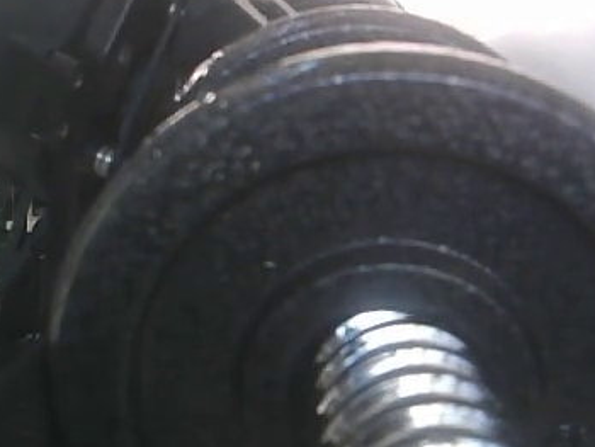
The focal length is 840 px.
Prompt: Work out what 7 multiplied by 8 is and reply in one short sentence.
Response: 7 multiplied by 8 is 56.

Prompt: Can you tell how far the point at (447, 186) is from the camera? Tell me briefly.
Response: 3.4 in or so.

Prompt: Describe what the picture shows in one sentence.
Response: A close-up, slightly blurry view of dark round weight plates on a shiny threaded metal bar, with a bright area in the upper right corner.

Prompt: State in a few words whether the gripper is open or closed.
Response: Can't tell; no gripper clearly visible.

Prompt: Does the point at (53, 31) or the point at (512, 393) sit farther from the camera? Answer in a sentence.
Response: The point at (53, 31) is the farther one.

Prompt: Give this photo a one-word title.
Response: Dumbbell

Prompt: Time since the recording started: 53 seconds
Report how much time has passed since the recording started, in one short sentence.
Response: 53 seconds have passed since the recording started.

